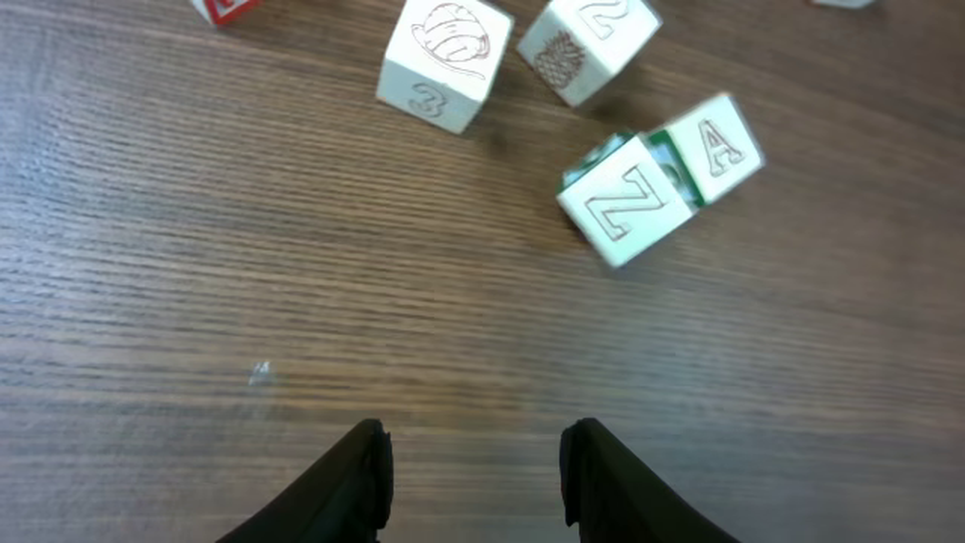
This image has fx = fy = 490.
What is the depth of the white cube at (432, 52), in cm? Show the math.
True size ≈ 3.0 cm
Edge pixels: (393, 37), (494, 77)
Apparent size = √((494 − 393)² + (77 − 37)²) = 109 px
Depth = focal length × true size ÷ apparent size = 490 × 3.0 ÷ 109 = 13.5 cm
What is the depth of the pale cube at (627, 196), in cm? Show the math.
True size ≈ 3.1 cm
Edge pixels: (583, 232), (661, 169)
Apparent size = √((661 − 583)² + (232 − 169)²) = 100 px
Depth = focal length × true size ÷ apparent size = 490 × 3.1 ÷ 100 = 15.2 cm
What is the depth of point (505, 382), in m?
0.168
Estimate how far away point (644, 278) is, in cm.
18.7
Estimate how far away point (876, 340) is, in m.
0.222
